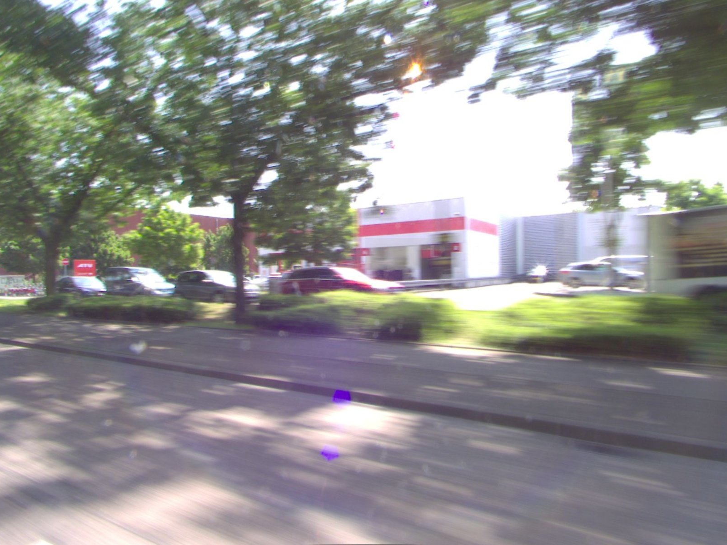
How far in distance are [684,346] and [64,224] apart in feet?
65.4

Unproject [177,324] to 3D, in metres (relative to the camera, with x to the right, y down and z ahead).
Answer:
(-5.18, 1.40, 12.41)

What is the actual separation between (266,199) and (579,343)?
8741 mm

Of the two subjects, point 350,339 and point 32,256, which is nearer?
point 350,339

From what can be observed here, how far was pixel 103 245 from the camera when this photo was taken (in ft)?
178

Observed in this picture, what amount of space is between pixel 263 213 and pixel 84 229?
32.4ft

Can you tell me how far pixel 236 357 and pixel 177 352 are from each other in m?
1.51

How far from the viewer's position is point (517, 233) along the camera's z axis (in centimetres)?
4997

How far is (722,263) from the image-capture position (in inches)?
373

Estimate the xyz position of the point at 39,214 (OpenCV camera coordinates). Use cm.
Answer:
(-1297, -225, 1785)

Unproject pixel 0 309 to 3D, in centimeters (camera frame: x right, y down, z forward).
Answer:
(-1552, 153, 1901)

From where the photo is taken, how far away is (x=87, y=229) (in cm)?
1913

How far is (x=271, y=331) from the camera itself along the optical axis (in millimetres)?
10469

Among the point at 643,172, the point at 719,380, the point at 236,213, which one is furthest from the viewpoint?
the point at 643,172

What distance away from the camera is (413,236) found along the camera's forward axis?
3825cm

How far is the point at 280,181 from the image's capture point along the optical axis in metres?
11.5

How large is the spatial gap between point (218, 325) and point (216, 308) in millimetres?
4319

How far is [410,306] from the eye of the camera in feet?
32.8

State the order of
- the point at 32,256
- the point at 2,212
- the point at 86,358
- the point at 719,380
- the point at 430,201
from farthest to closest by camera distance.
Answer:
the point at 32,256 > the point at 430,201 > the point at 2,212 > the point at 86,358 > the point at 719,380

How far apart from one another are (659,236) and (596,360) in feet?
16.3

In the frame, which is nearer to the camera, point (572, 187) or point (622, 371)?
point (622, 371)

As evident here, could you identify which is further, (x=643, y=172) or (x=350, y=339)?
(x=643, y=172)

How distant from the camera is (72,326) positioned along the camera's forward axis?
12831mm
